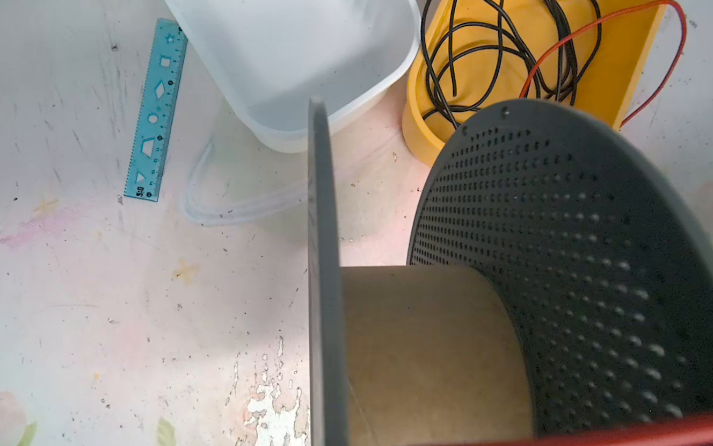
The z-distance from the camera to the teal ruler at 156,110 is 0.327 m.
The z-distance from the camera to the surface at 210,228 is 0.317 m.
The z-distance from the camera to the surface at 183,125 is 0.328 m.
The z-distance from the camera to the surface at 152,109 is 0.326 m.
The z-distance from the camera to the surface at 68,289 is 0.292 m.
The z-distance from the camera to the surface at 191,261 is 0.310 m.
